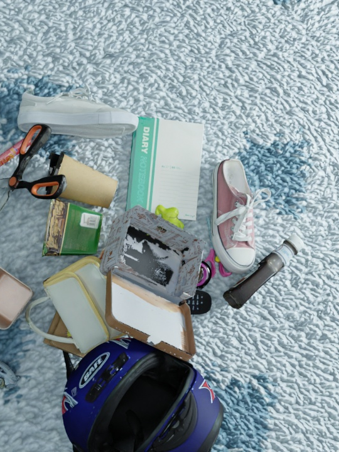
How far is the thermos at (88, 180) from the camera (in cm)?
114.5
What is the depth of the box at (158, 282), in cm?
104.4
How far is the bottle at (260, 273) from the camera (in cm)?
117.3
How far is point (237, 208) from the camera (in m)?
1.123
